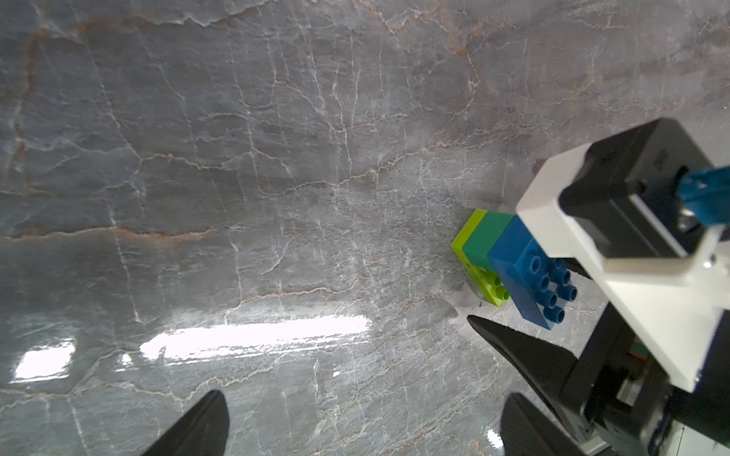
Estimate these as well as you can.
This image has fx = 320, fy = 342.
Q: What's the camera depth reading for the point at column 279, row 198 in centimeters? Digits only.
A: 14.5
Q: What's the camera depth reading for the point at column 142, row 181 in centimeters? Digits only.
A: 11.8
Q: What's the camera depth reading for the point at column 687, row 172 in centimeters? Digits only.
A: 10.6
